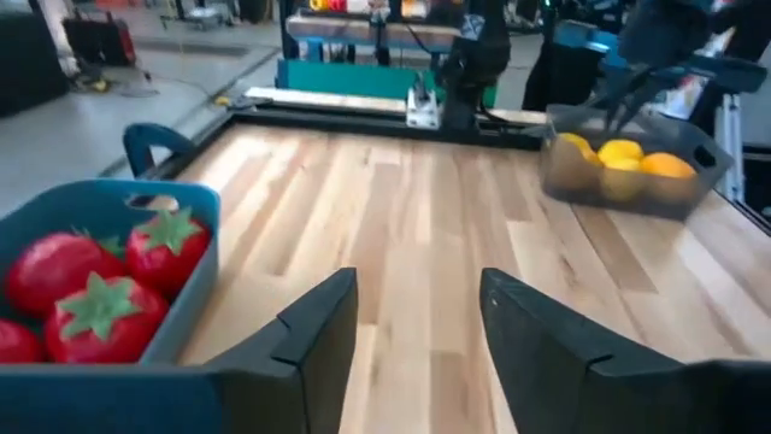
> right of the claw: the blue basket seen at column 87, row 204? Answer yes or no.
No.
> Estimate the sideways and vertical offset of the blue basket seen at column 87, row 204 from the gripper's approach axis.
270 mm left; 45 mm down.
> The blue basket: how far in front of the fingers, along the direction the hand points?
219 mm.
